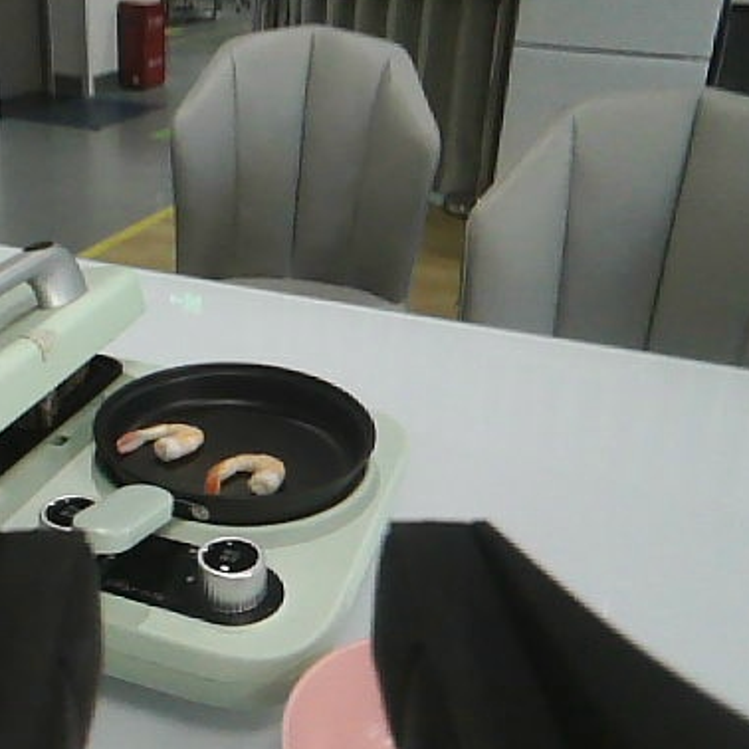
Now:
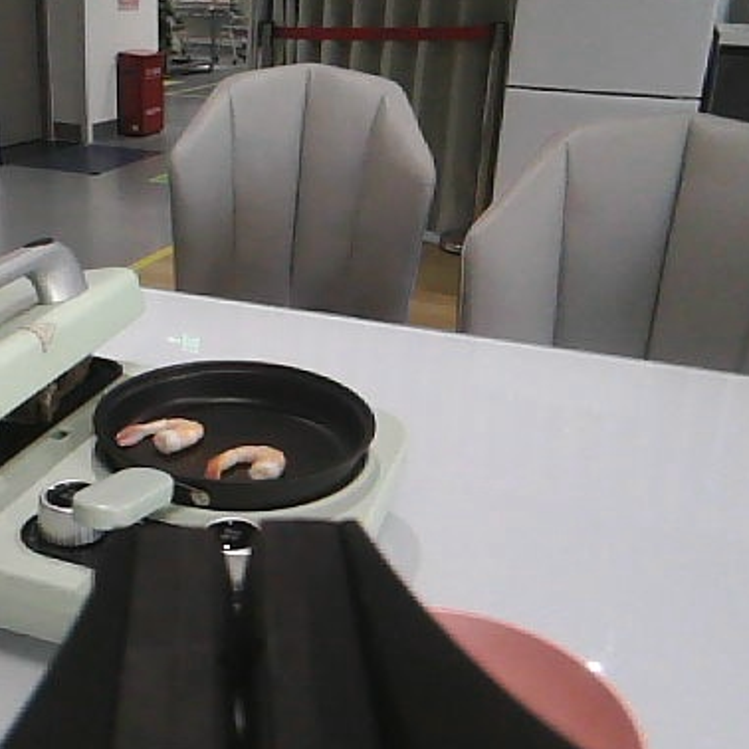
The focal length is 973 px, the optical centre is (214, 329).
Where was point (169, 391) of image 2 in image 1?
[169, 393]
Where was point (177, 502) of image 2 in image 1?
[177, 516]
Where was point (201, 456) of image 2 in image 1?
[200, 464]
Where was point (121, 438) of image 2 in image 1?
[122, 444]
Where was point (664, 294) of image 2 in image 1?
[668, 273]
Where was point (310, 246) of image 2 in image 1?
[312, 214]
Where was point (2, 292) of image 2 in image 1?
[2, 299]
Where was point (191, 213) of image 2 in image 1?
[192, 182]
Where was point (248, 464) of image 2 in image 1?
[248, 474]
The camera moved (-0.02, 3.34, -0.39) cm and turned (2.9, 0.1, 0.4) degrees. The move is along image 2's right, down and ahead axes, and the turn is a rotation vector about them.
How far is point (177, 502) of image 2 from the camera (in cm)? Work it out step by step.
Match in image 1: (177, 516)
Lens distortion: small
Without the rotation = (177, 516) rotated by (-2.9, -0.1, -0.4) degrees = (176, 568)
Disparity in y = 568 − 502 = 66 px
Pixels from centre = 568 − 329 = 239 px
Depth = (focal length × move down − pixels from centre × move ahead) ÷ disparity = (973 × 3.34 − 239 × (-0.39)) ÷ 66 = (3249.82 − (-93.21)) ÷ 66 = 3343.03 ÷ 66 = 50.7 cm
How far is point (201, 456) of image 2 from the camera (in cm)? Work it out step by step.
Match in image 1: (200, 464)
Lens distortion: small
Without the rotation = (200, 464) rotated by (-2.9, -0.1, -0.4) degrees = (199, 515)
Disparity in y = 515 − 456 = 59 px
Pixels from centre = 515 − 329 = 186 px
Depth = (focal length × move down − pixels from centre × move ahead) ÷ disparity = (973 × 3.34 − 186 × (-0.39)) ÷ 59 = (3249.82 − (-72.54)) ÷ 59 = 3322.36 ÷ 59 = 56.3 cm
